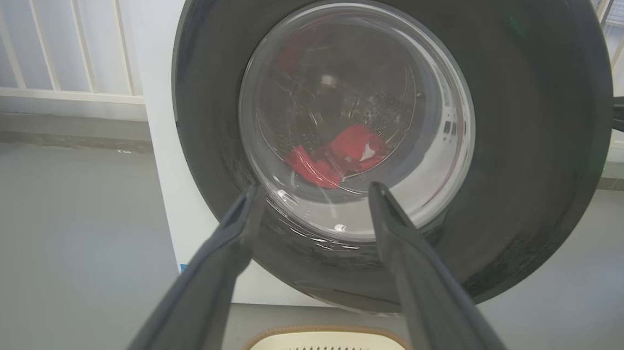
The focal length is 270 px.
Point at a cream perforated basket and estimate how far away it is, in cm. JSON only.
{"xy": [297, 337], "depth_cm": 40.9}
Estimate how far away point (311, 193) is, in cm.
48.6
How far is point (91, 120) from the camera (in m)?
1.225
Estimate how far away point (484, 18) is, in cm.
31.0
